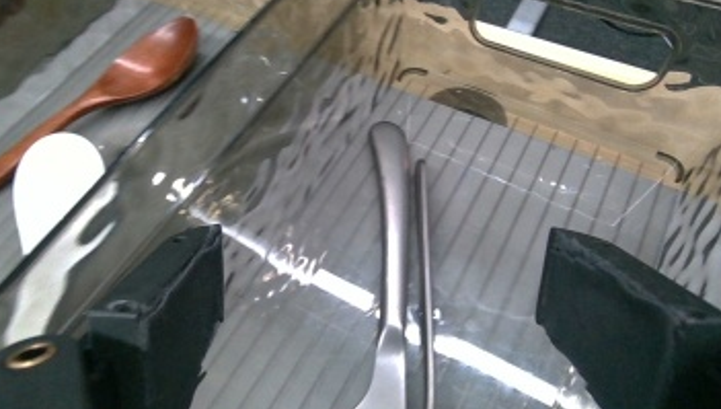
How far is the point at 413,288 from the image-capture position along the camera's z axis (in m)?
0.19

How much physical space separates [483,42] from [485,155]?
0.06 m

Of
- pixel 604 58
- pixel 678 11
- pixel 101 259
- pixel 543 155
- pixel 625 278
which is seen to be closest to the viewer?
pixel 625 278

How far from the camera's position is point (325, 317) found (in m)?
0.18

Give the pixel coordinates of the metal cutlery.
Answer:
(391, 303)

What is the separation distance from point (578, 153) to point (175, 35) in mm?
221

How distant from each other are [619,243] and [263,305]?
156mm

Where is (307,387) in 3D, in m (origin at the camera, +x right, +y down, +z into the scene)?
(-0.021, 0.071, 0.170)

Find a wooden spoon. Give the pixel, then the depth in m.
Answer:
(146,66), 0.239 m

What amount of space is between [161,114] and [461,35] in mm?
150

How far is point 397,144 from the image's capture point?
0.743 feet

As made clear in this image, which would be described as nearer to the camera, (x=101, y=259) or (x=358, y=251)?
(x=101, y=259)

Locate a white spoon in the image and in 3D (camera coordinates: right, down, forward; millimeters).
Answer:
(56, 183), at (-143, -10, 200)

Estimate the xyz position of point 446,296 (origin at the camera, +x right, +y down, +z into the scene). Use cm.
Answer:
(3.6, 3.9, 18.8)

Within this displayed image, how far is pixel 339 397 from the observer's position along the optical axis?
168 millimetres

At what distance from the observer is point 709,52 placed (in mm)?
177

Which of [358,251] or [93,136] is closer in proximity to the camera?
[358,251]

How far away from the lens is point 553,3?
0.632ft

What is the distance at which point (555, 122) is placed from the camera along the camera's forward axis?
229 millimetres

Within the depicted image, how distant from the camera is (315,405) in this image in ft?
0.55
